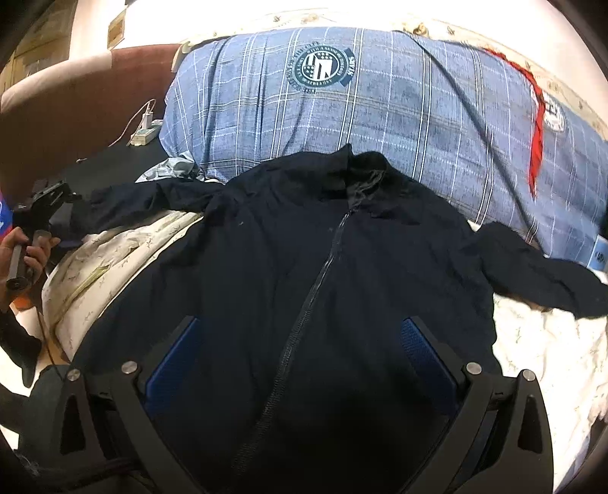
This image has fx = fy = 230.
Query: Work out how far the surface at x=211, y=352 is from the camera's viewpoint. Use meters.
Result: 0.202 meters
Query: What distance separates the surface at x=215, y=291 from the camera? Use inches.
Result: 10.4 inches
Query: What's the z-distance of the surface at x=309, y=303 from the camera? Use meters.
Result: 0.239 meters
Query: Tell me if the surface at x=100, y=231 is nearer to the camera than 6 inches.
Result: no
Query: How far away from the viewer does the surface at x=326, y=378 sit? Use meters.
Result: 0.178 meters
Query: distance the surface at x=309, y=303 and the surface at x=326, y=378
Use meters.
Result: 0.083 meters
